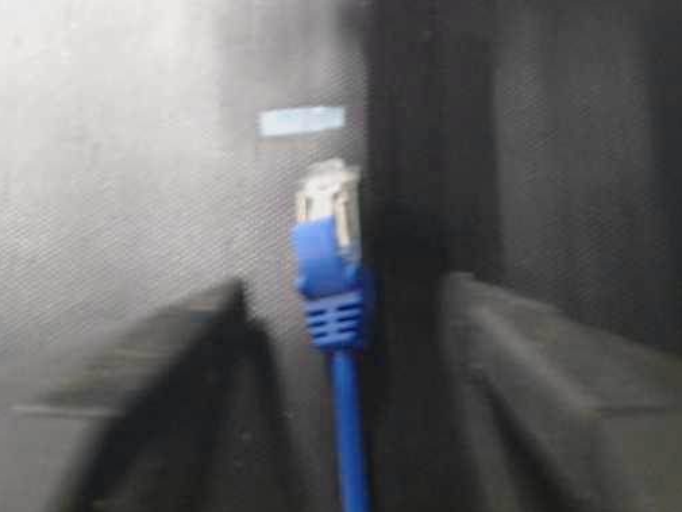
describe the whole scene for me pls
A blue cable with a clear plastic connector runs up from the bottom of the view, between two dark gripper jaws. Behind it is a dark textured surface with a bright glare at the upper left and a small pale blue strip just above the connector. The image is fairly blurry.
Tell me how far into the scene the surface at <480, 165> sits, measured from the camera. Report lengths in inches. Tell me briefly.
6.9 in.
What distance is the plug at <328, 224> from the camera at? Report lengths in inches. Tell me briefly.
6.2 in.
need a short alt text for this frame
Blurry wrist-camera view of a blue network cable's connector between two dark gripper fingers.
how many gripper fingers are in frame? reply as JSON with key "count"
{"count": 2}
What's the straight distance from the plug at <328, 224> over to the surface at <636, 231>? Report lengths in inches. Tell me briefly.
Approximately 2.3 in.
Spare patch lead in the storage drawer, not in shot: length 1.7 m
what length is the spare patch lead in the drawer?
1.7 m
